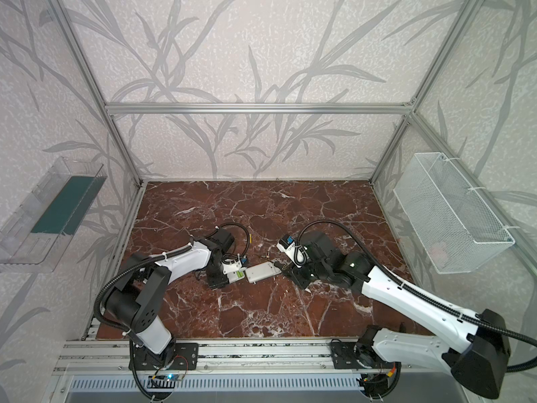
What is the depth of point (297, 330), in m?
0.809
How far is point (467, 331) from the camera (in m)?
0.414
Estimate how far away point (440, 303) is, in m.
0.451
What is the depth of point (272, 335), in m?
0.800
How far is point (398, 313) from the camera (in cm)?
50.1
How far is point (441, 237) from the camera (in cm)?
81.4
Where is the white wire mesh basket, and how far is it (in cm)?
(455, 228), 65.1 cm
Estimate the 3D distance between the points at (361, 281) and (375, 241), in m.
0.592
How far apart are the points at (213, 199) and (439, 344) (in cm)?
91.8
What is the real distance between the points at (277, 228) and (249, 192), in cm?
23.6
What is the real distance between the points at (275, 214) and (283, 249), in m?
0.417
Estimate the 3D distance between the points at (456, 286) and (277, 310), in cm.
58.8
